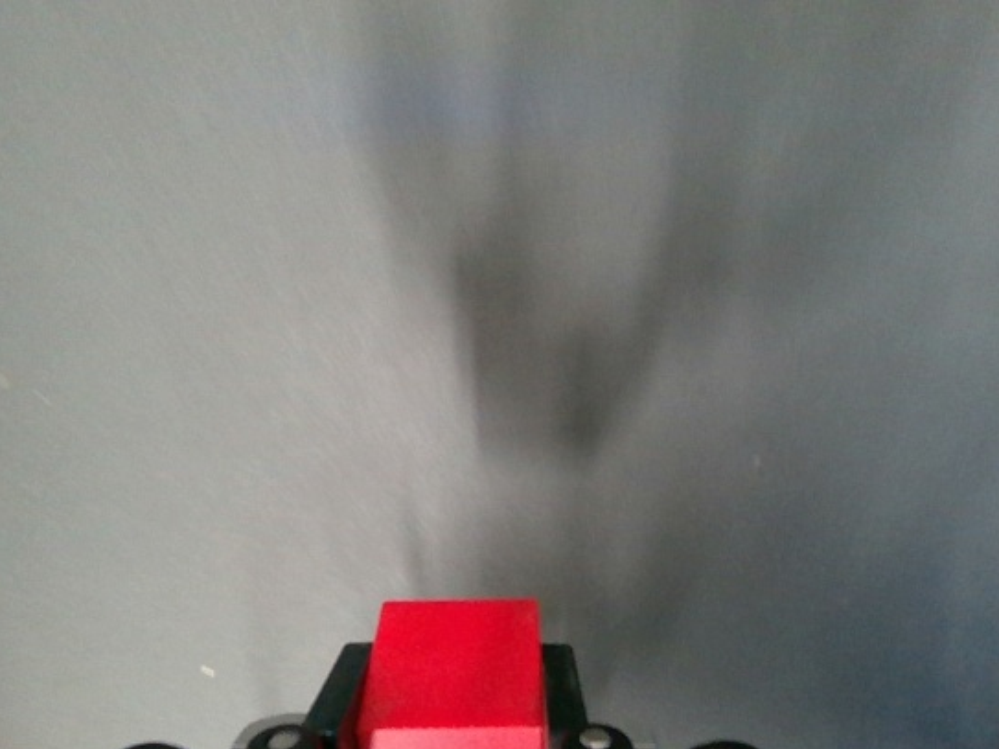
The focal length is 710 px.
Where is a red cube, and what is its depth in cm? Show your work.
Location: (453, 735)
Edges: (359, 718), (545, 718)
Size in pixels = 545 - 359 = 186 px
Actual size ≈ 3.4 cm
Distance from the camera = focal length × actual size / size in pixels = 710 × 3.4 / 186 = 13.0 cm
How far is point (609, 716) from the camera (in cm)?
27.8
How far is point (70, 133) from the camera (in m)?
0.18
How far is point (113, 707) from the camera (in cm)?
28.4
